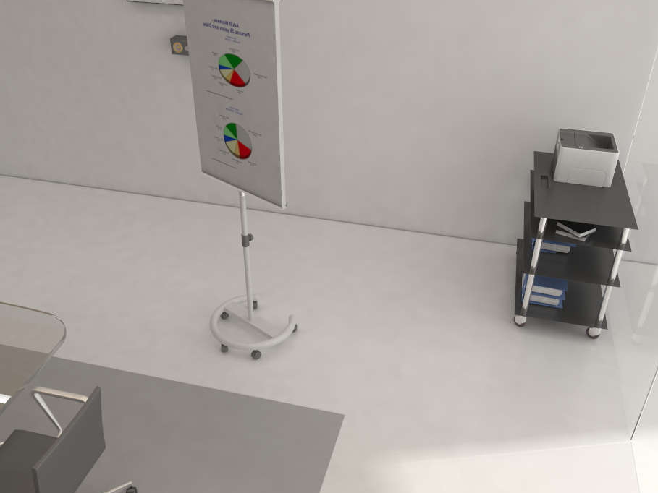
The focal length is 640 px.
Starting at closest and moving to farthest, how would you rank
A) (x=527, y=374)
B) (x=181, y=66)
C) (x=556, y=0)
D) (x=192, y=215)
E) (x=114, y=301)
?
1. (x=527, y=374)
2. (x=556, y=0)
3. (x=114, y=301)
4. (x=181, y=66)
5. (x=192, y=215)

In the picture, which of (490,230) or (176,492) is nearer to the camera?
(176,492)

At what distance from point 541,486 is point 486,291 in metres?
1.64

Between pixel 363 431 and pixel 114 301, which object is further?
pixel 114 301

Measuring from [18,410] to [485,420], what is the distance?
8.44 feet

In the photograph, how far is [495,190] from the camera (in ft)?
16.0

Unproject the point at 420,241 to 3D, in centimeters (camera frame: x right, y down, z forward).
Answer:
(73, -4, 512)

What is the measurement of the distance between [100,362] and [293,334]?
1187mm

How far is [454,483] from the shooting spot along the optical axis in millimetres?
3155

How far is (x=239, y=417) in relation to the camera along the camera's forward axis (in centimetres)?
351

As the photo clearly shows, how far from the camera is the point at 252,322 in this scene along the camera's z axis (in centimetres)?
406

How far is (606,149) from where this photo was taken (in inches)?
156

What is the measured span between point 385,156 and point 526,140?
1050 mm

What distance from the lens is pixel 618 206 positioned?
3.83 m

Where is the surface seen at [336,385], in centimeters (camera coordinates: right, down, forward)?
(5, 81, 373)

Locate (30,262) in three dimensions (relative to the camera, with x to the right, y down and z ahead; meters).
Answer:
(-2.23, 0.12, 4.82)

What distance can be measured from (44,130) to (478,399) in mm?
4364

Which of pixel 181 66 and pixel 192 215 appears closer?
pixel 181 66

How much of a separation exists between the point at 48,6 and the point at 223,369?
3283 millimetres

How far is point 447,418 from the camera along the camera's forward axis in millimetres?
3517

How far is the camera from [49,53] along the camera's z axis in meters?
5.28

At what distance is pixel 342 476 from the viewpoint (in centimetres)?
319

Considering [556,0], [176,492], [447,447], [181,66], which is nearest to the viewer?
[176,492]
